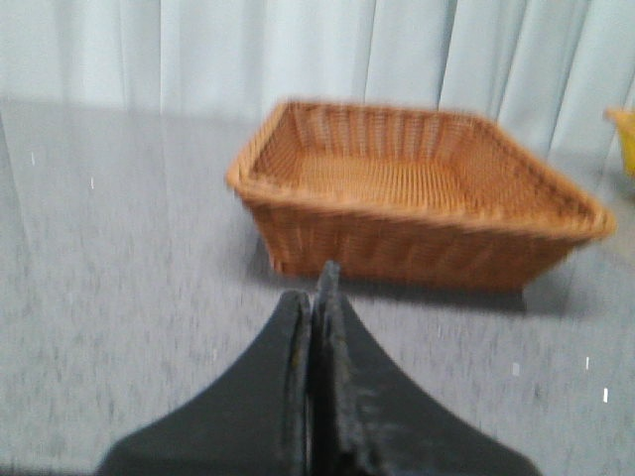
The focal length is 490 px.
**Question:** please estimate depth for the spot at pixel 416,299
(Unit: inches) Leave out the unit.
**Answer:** 12.4

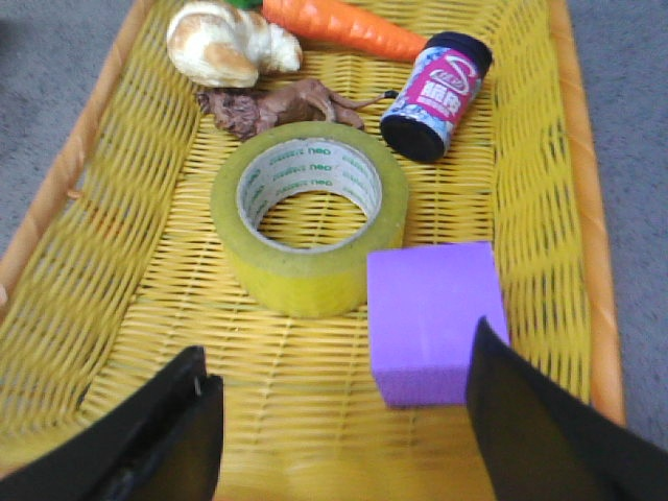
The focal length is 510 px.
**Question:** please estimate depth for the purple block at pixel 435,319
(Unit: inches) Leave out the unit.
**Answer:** 8.7

